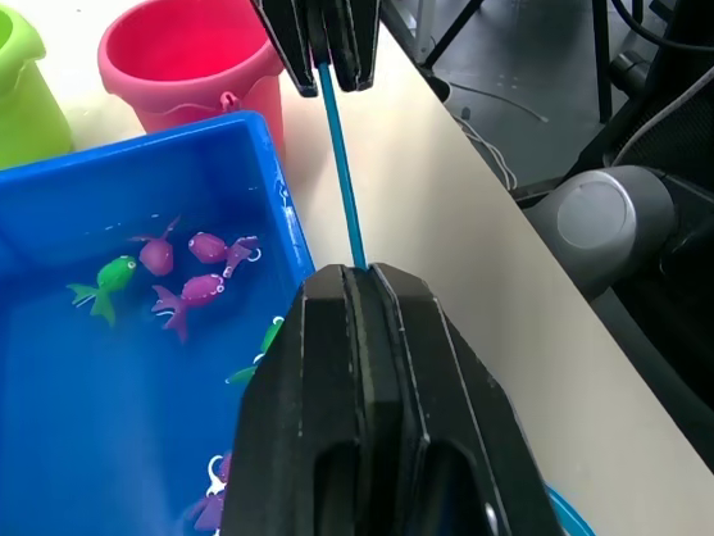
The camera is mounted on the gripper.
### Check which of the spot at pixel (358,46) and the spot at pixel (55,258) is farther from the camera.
The spot at pixel (55,258)

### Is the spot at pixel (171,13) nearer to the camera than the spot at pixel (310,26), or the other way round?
The spot at pixel (310,26)

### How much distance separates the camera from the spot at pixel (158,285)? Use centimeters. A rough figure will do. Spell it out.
Twenty-seven centimetres

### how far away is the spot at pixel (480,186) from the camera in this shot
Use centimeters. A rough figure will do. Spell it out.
Thirty-four centimetres

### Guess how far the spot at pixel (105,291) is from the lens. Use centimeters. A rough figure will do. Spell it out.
Twenty-seven centimetres

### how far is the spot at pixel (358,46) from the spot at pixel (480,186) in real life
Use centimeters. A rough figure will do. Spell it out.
Twenty-five centimetres

